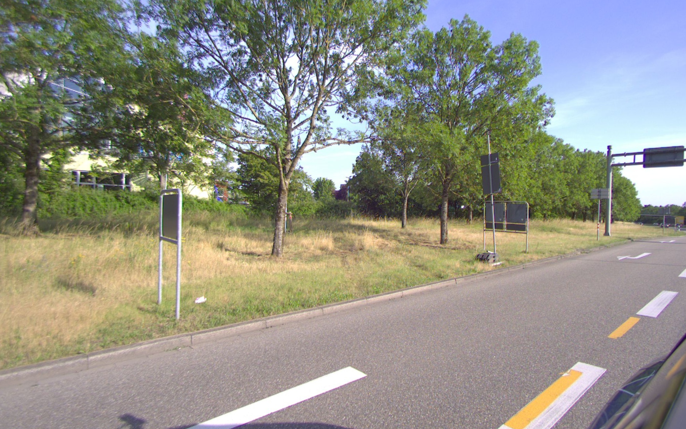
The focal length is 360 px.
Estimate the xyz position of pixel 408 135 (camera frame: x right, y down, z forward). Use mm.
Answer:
(2042, -2358, 11251)

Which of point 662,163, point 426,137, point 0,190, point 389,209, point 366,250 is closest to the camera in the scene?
point 426,137

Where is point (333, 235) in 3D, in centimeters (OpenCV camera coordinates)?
(-46, 92, 1649)

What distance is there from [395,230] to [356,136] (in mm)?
12089

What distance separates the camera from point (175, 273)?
25.4 feet

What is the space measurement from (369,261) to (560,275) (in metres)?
5.09

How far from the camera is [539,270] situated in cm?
1030

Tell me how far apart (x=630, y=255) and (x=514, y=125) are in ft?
22.6

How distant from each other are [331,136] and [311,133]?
1366mm

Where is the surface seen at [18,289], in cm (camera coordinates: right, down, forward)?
(-555, 123, 615)

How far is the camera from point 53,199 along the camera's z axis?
2306 cm

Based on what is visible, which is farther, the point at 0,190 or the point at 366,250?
the point at 0,190

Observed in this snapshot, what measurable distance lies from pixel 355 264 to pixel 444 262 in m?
2.50

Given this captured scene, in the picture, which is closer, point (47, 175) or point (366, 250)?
point (366, 250)

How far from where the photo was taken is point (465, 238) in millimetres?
19390

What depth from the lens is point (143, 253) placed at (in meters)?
9.23

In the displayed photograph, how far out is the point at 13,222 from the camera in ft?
48.7

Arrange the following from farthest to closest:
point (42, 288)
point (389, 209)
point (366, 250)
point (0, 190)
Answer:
point (389, 209) > point (0, 190) > point (366, 250) > point (42, 288)

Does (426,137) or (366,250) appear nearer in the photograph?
(426,137)

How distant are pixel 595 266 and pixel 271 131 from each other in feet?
34.3

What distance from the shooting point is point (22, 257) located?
26.0 ft

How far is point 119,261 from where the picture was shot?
8098 millimetres

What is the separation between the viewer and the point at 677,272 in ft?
33.4
